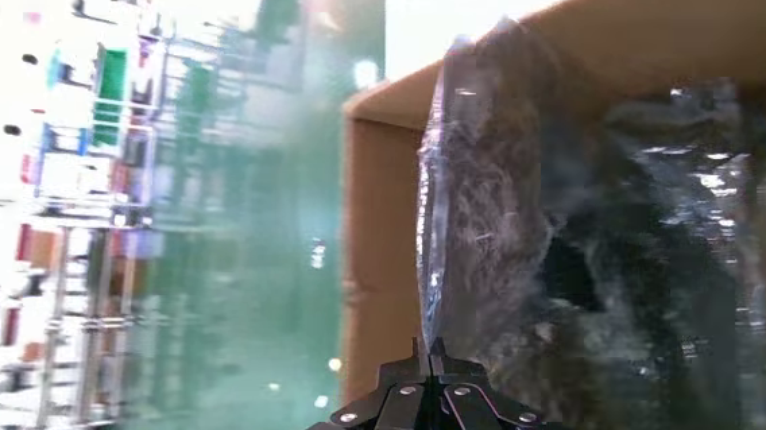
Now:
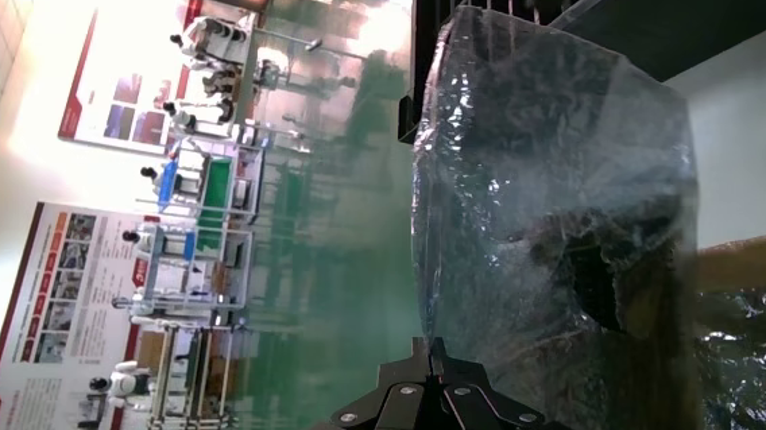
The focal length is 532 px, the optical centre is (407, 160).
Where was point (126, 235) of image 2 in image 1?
[7, 129]
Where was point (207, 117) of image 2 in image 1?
[97, 0]
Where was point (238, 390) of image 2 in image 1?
[143, 289]
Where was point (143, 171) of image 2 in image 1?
[25, 58]
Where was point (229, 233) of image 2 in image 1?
[129, 129]
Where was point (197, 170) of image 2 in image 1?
[90, 59]
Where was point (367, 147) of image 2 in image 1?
[279, 42]
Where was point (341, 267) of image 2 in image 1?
[248, 163]
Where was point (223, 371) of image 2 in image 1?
[125, 270]
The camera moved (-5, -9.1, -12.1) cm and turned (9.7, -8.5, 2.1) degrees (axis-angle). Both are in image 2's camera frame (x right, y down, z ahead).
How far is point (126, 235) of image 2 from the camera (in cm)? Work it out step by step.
In image 1: (7, 129)
Lens distortion: small
Without the rotation = (7, 129) rotated by (-9.7, 8.5, -2.1) degrees = (118, 230)
Disparity in x = 118 - 126 = -8 px, too small to triangulate
Estimated depth ≈ 623.7 cm
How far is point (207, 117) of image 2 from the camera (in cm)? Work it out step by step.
In image 1: (97, 0)
Lens distortion: small
Without the rotation = (97, 0) rotated by (-9.7, 8.5, -2.1) degrees = (199, 111)
Disparity in x = 199 - 207 = -8 px, too small to triangulate
Estimated depth ≈ 652.5 cm
